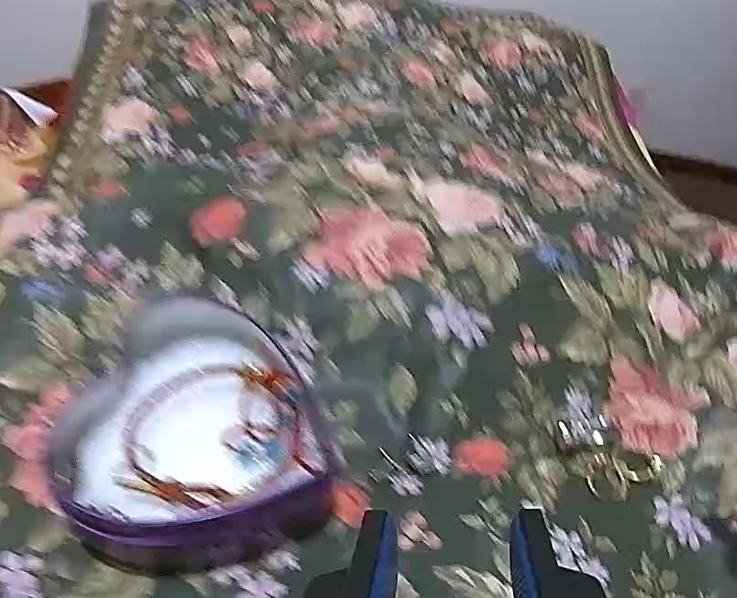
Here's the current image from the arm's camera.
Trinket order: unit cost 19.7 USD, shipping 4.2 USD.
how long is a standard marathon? About 42.195 km
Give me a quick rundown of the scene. A dark green fabric with pink and purple flowers covers most of the view. An open purple heart-shaped box with bracelet-like items inside sits on the left, and a few small shiny gold and silver pieces lie on the right. Two dark gripper fingers show at the bottom edge.
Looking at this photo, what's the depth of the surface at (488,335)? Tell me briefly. Roughly 23.8 cm from the viewpoint.
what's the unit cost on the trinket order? The unit cost is 19.7 USD.
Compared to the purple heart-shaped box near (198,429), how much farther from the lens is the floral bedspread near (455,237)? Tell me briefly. About 10.2 cm.
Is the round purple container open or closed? It's open, but it's heart-shaped rather than round.
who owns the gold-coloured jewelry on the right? The photo can't tell me who owns it.
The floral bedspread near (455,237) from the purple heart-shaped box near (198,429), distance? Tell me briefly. Roughly 16.0 cm in a straight line.
